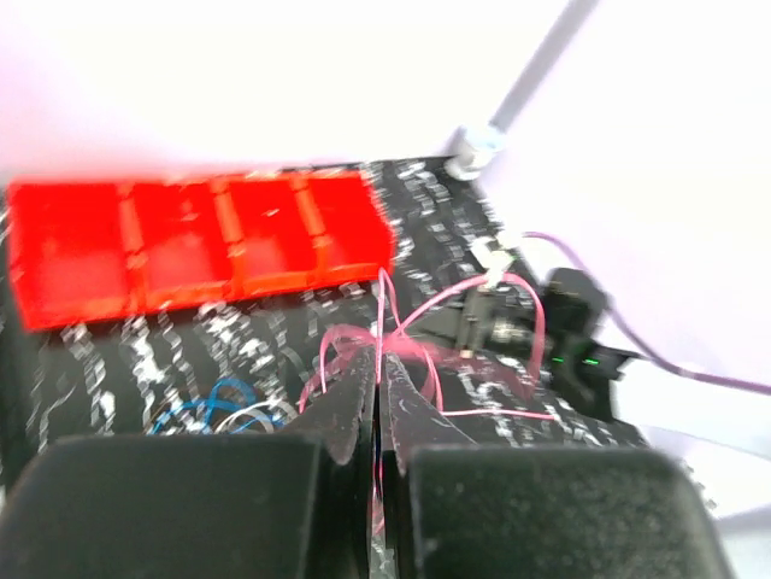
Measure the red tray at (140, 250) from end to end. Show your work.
Physical size ≈ 48.3 cm
Opposite edges: (11, 255), (392, 244)
Apparent size = sqrt((392 - 11)^2 + (255 - 244)^2) = 381 px
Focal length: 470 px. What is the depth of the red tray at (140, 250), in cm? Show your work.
Depth = focal length * physical size / apparent size = 470 * 48.3 / 381 = 59.6 cm
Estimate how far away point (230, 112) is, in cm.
68.7
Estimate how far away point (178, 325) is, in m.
0.623
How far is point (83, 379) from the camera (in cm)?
54.8
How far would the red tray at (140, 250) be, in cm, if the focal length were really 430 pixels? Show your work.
Depth = focal length * physical size / apparent size = 430 * 48.3 / 381 = 54.5 cm
